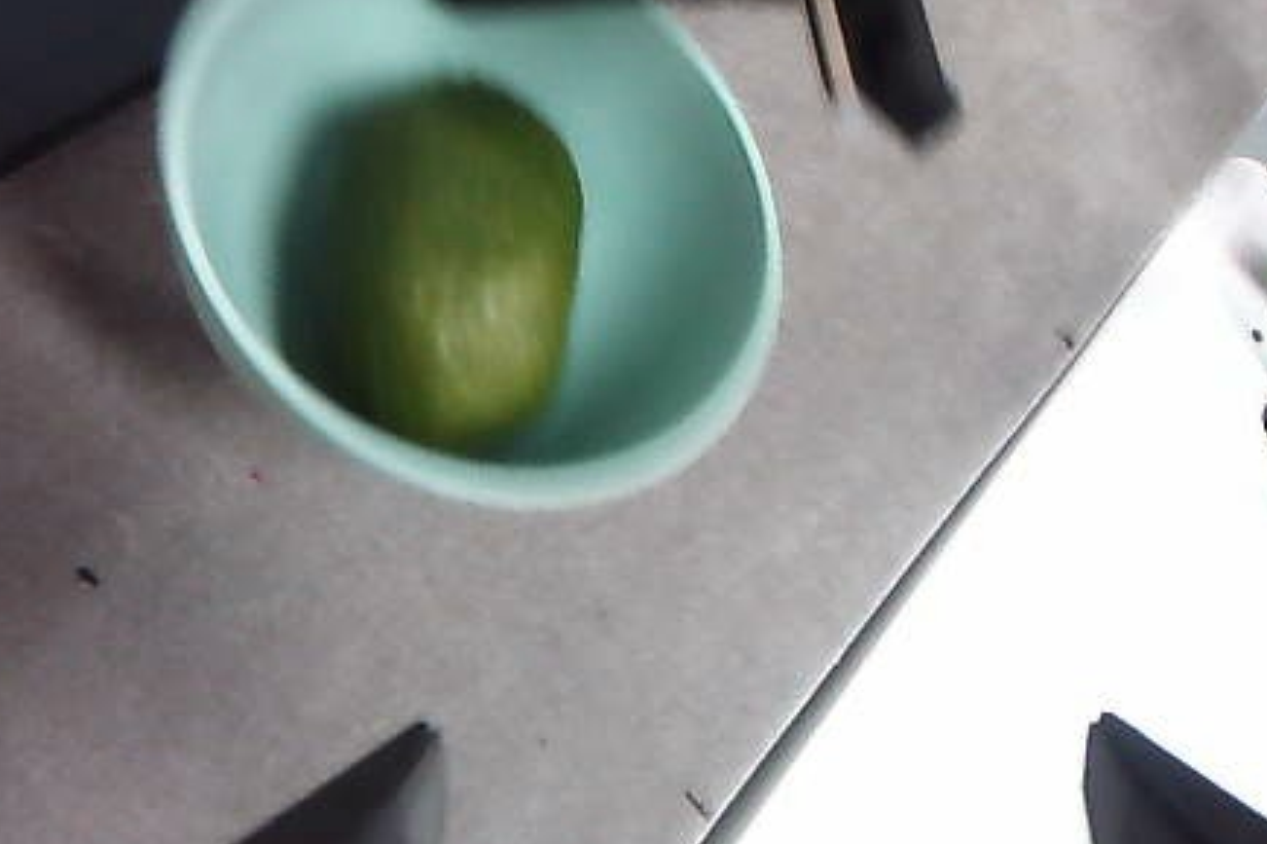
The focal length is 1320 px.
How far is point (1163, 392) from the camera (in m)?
0.480
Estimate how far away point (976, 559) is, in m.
0.419
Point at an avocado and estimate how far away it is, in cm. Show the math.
Position in the image: (459, 267)
Opposite edges: (327, 251), (576, 280)
Span in pixels = √((576 − 327)² + (280 − 251)²) = 251 px
Real span ≈ 5.2 cm
Depth = focal length × real span ÷ span in pixels = 1320 × 5.2 ÷ 251 = 27.3 cm
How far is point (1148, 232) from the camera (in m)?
0.505
